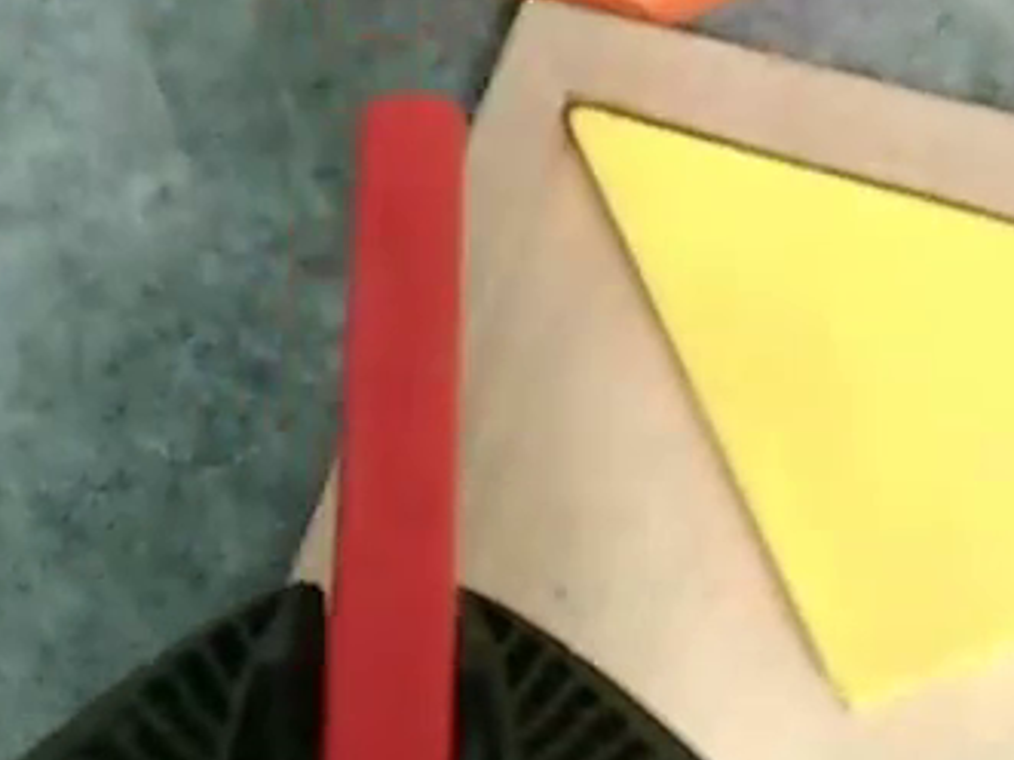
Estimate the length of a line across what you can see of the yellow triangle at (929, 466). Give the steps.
True size: about 4.8 cm
Edge pixels: (865, 703), (996, 221)
Apparent size = sqrt((996 - 865)^2 + (703 - 221)^2) = 499 px
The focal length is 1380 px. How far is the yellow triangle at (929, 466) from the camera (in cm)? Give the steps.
Distance from the camera = focal length * true size / apparent size = 1380 * 4.8 / 499 = 13.3 cm
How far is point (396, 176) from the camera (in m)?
0.124
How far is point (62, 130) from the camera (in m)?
0.186
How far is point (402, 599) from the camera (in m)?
0.112
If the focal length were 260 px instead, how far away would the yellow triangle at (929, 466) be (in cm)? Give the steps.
Distance from the camera = focal length * true size / apparent size = 260 * 4.8 / 499 = 2.5 cm
